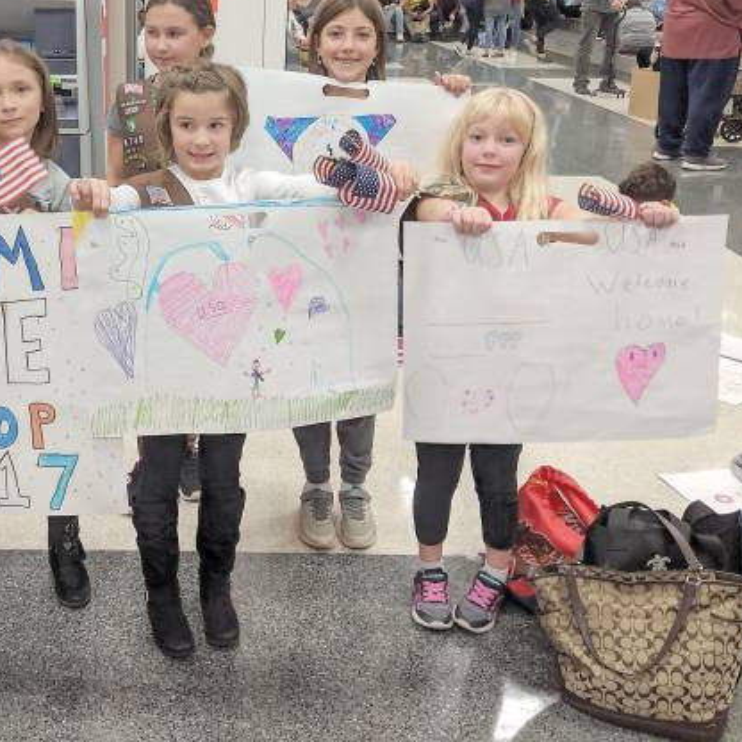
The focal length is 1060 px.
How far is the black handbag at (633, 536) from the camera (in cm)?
218.9
